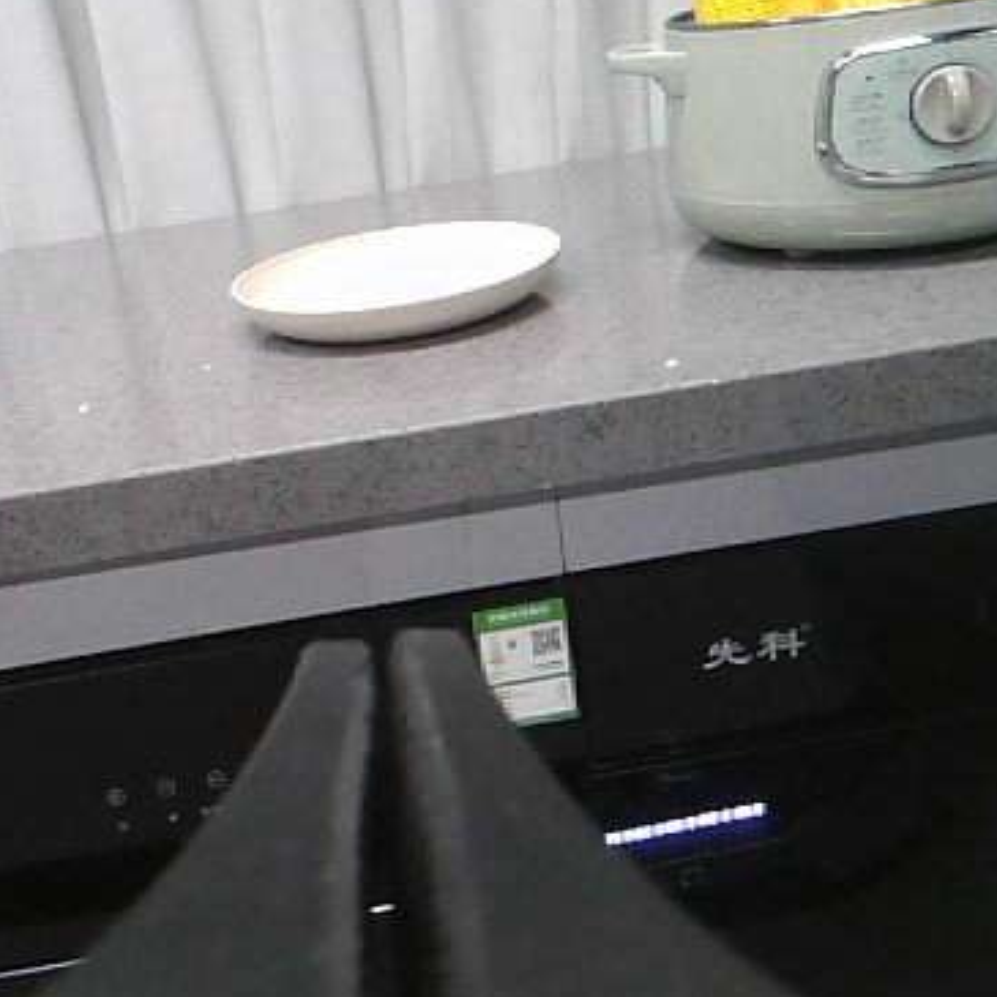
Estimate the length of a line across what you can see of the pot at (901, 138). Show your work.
True size ≈ 12.5 cm
Opposite edges: (880, 7), (919, 244)
Apparent size = √((919 - 880)² + (244 - 7)²) = 240 px
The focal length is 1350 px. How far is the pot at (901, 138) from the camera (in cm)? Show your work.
Distance = focal length · true size / apparent size = 1350 · 12.5 / 240 = 70.3 cm
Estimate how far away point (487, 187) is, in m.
1.18
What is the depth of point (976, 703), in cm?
68.7
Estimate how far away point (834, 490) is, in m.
0.64
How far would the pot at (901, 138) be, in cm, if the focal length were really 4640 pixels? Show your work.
Distance = focal length · true size / apparent size = 4640 · 12.5 / 240 = 241.7 cm
